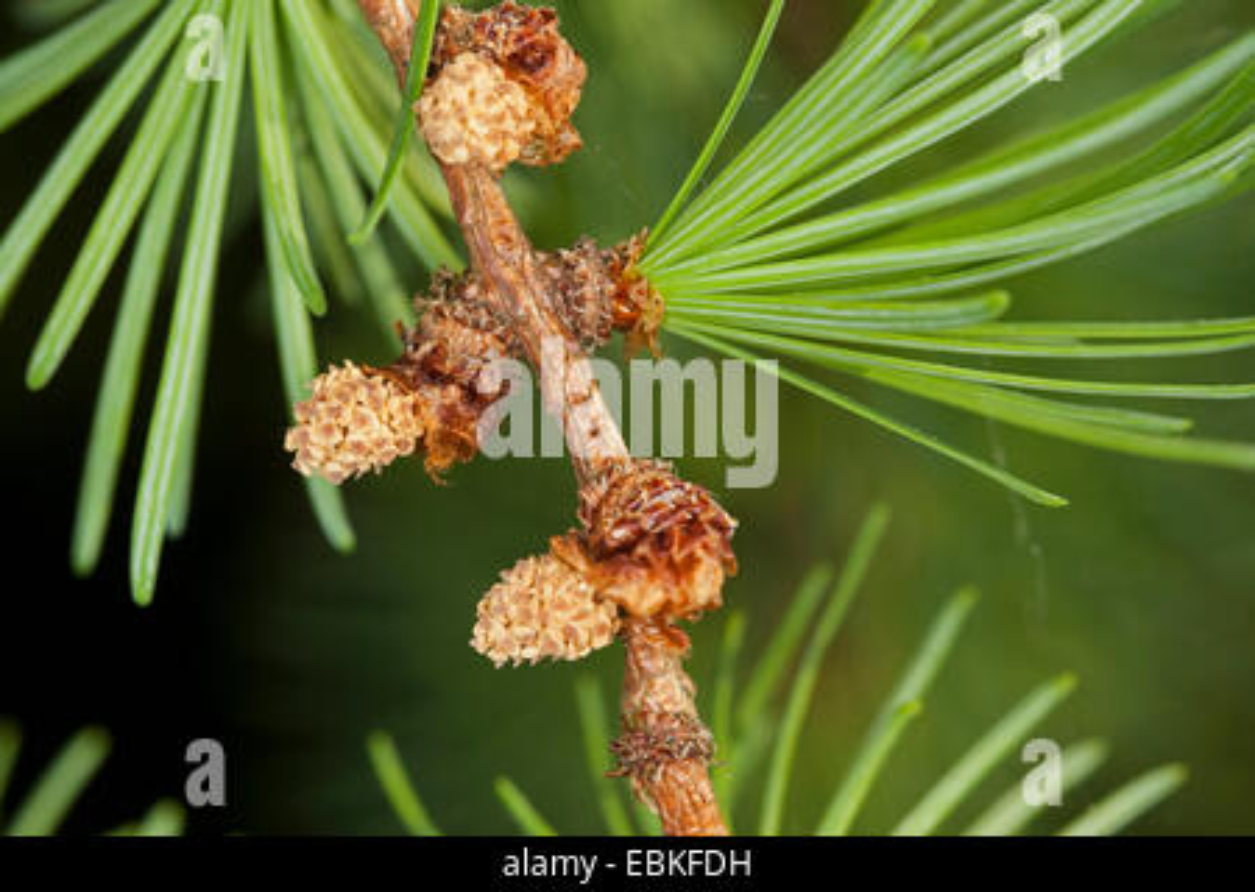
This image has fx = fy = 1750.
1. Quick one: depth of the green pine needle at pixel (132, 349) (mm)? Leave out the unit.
78
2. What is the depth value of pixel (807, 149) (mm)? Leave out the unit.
70
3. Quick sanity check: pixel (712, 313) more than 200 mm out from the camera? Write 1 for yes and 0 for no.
0
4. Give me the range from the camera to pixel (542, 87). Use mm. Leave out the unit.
72
